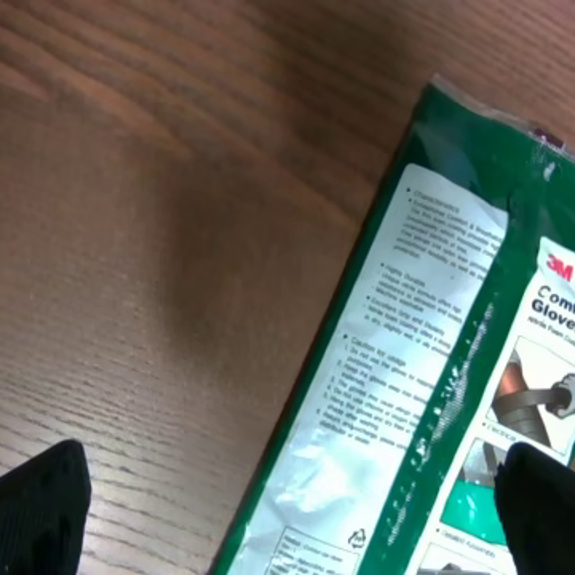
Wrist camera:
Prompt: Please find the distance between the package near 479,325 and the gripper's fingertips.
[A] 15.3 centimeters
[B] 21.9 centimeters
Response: A

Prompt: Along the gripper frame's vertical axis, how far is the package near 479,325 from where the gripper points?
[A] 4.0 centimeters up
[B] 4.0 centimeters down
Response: B

